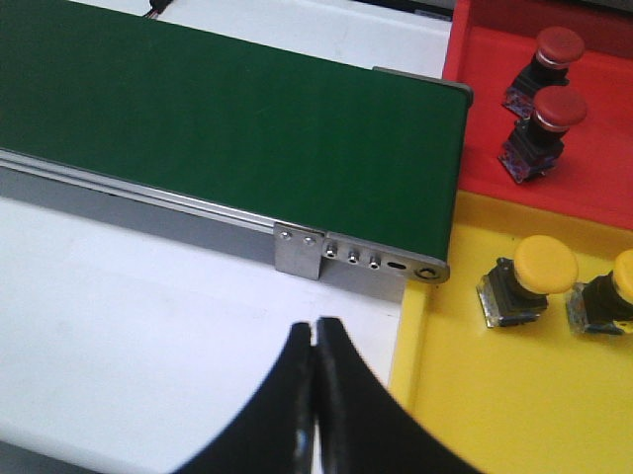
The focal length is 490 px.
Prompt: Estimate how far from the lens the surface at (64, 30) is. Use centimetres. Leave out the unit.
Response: 37.8

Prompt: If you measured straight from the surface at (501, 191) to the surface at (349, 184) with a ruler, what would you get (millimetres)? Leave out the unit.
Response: 127

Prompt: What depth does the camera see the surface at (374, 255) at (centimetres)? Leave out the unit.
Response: 29.9

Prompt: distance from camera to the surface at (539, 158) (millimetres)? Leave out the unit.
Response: 378

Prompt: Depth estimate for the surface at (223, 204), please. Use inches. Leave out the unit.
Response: 12.1

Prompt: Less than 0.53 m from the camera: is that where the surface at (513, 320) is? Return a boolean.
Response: True

